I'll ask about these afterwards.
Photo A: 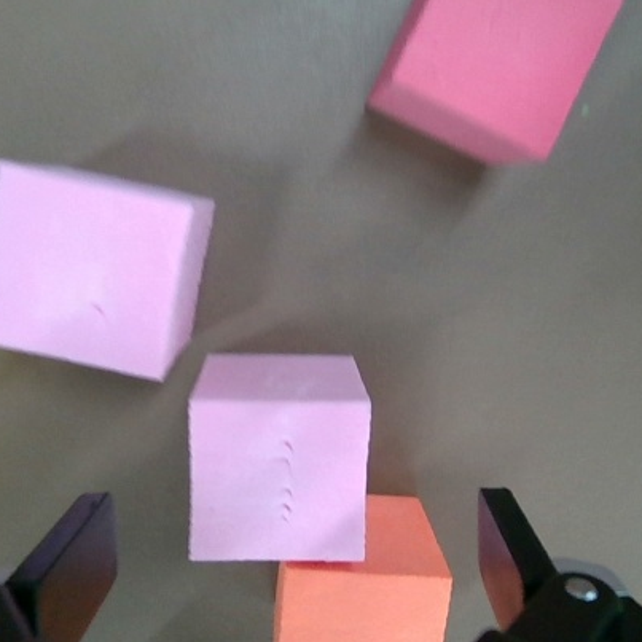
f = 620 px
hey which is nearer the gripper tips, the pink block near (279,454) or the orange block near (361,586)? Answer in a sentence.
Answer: I'd say the pink block.
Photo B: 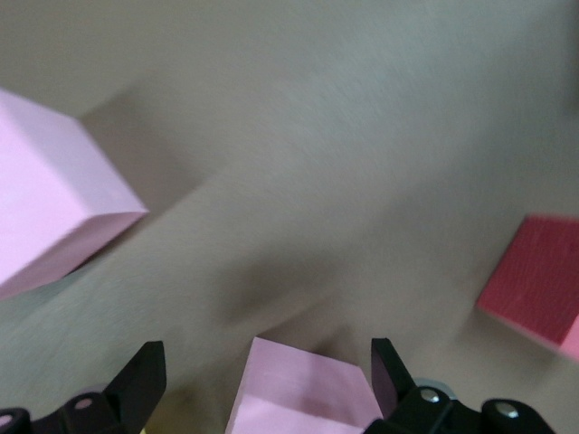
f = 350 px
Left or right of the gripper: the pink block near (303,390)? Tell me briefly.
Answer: Right, no doubt.
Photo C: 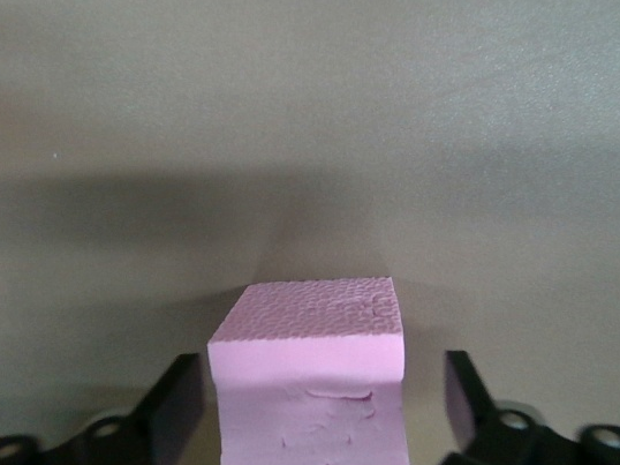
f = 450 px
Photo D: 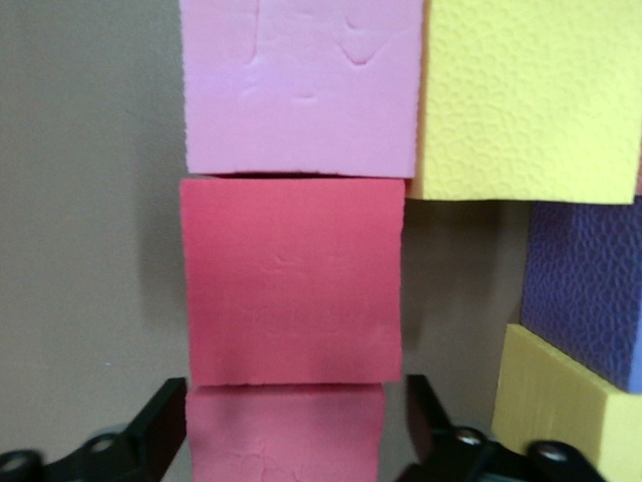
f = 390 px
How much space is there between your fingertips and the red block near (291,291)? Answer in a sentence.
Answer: I'd put it at 2.8 inches.
